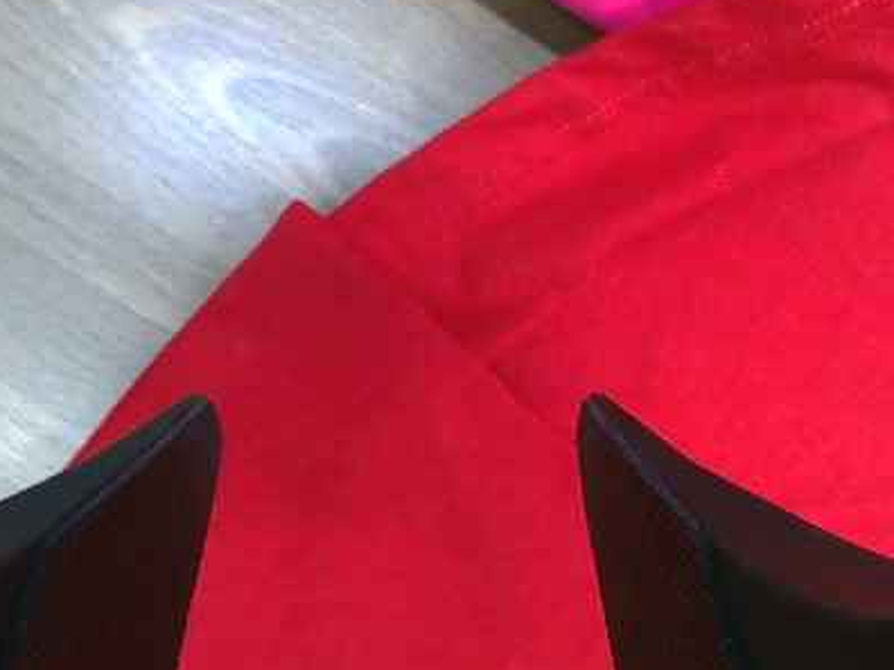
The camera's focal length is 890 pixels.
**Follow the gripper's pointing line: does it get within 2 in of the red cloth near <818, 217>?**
Nope

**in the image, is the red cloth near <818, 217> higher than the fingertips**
Yep

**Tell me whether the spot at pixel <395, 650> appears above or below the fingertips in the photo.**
Below

